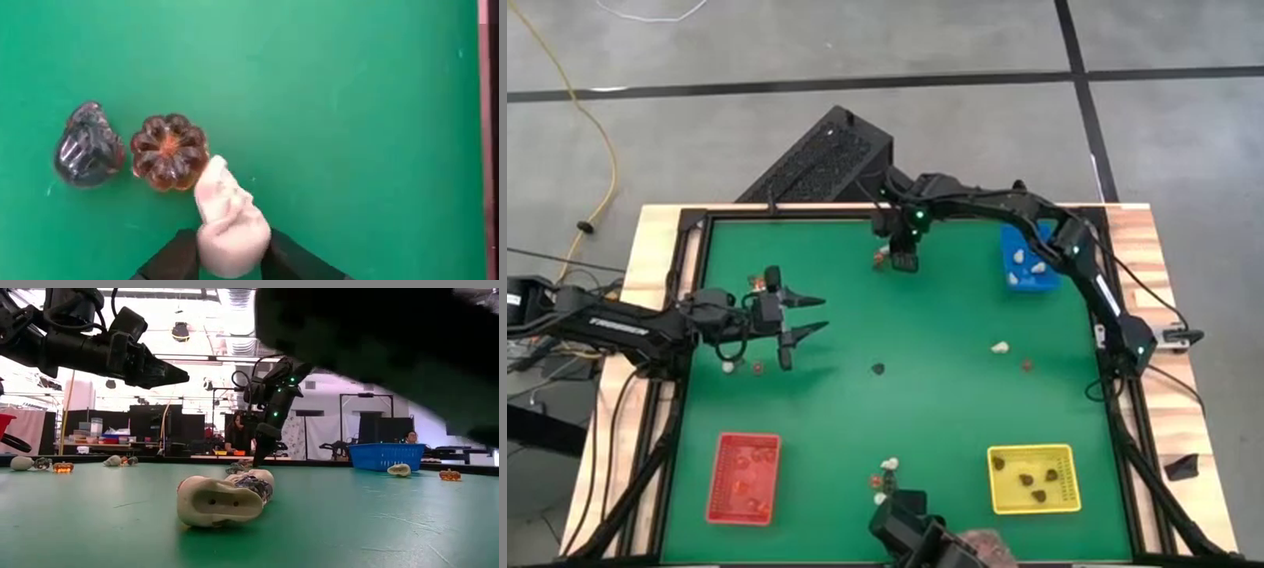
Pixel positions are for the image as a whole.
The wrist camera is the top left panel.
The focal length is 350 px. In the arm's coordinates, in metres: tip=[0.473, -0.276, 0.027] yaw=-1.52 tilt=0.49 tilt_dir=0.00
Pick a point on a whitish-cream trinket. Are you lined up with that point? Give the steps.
Whitish-cream trinket: pixel (229, 222)
Spot straight below the gripper: (232, 244)
Offset right in the picture ≈ -0.003 m
Offset up in the picture ≈ 0.006 m
Picture right, in the arm's axes = (cos(yaw), sin(yaw)) = (cos(-1.52), sin(-1.52)) = (0.051, -0.999)
Picture up, in the arm's axes = (-sin(yaw), cos(yaw)) = (0.999, 0.051)
Move = offset right * picture right + offset up * picture up = -0.003 * (0.051, -0.999) + 0.006 * (0.999, 0.051) = (0.006, 0.003) m
New position = tip + move = (0.473, -0.276) + (0.006, 0.003) = (0.479, -0.273) m
Distance to move = sqrt(0.006^2 + 0.003^2) = 0.007 m
Lined up (within 0.02 m)? 0.007 < 0.02, so yes
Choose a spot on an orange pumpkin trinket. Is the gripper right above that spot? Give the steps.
Orange pumpkin trinket: pixel (168, 152)
Spot straight below the gripper: (232, 244)
Offset right in the picture ≈ -0.020 m
Offset up in the picture ≈ 0.026 m
Picture right, in the arm's axes = (cos(yaw), sin(yaw)) = (cos(-1.52), sin(-1.52)) = (0.051, -0.999)
Picture up, in the arm's axes = (-sin(yaw), cos(yaw)) = (0.999, 0.051)
Move = offset right * picture right + offset up * picture up = -0.020 * (0.051, -0.999) + 0.026 * (0.999, 0.051) = (0.025, 0.021) m
New position = tip + move = (0.473, -0.276) + (0.025, 0.021) = (0.498, -0.255) m
Distance to move = sqrt(0.025^2 + 0.021^2) = 0.033 m
Lined up (within 0.02 m)? 0.033 >= 0.02, so no
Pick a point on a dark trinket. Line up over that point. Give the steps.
Dark trinket: pixel (90, 147)
Spot straight below the gripper: (232, 244)
Offset right in the picture ≈ -0.042 m
Offset up in the picture ≈ 0.027 m
Picture right, in the arm's axes = (cos(yaw), sin(yaw)) = (cos(-1.52), sin(-1.52)) = (0.051, -0.999)
Picture up, in the arm's axes = (-sin(yaw), cos(yaw)) = (0.999, 0.051)
Move = offset right * picture right + offset up * picture up = -0.042 * (0.051, -0.999) + 0.027 * (0.999, 0.051) = (0.025, 0.043) m
New position = tip + move = (0.473, -0.276) + (0.025, 0.043) = (0.498, -0.233) m
Distance to move = sqrt(0.025^2 + 0.043^2) = 0.050 m
Lined up before moving (within 0.02 m)? 0.050 >= 0.02, so no
